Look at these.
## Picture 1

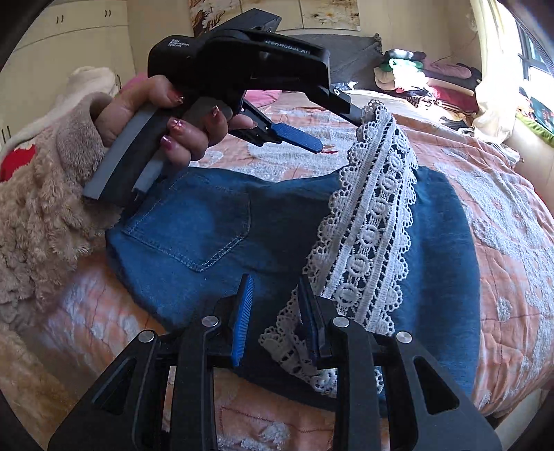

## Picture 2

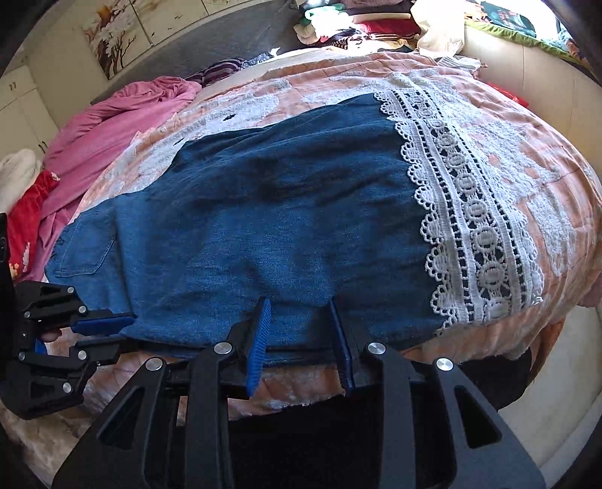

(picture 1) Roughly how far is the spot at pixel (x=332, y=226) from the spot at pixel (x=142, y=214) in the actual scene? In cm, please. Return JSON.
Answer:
{"estimate_cm": 17.3}
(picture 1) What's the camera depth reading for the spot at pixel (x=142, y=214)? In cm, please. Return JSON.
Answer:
{"estimate_cm": 17.7}
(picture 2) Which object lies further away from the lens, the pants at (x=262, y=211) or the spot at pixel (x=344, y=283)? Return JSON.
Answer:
{"estimate": "pants at (x=262, y=211)"}
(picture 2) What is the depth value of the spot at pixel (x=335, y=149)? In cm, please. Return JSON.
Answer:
{"estimate_cm": 14.3}
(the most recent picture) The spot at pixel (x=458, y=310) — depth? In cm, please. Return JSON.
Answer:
{"estimate_cm": 9.1}
